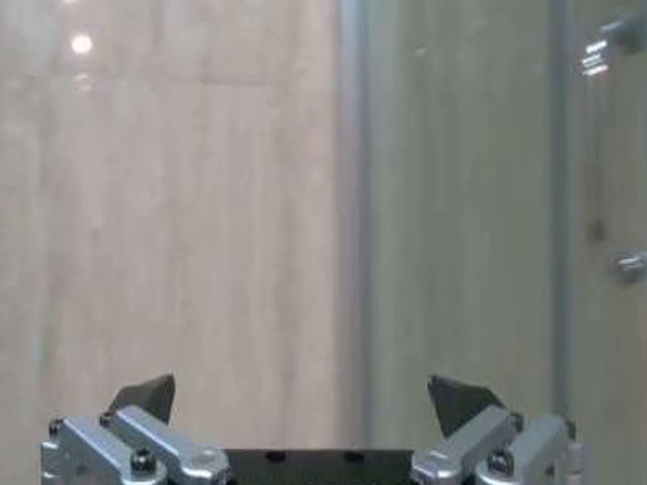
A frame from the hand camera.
| farther object (point (144, 195) | point (601, 49)) | point (144, 195) |
| lens-to-point (523, 387) distance | 20.0 inches |
| range to point (464, 462) | 5.7 inches |
| nearer to lens (point (315, 131) / point (12, 89)) | point (12, 89) |
| point (488, 131) depth estimate | 21.7 inches |
| range point (12, 89) to point (601, 49) | 25.1 inches |
| point (488, 131) → point (464, 462) length | 17.5 inches |
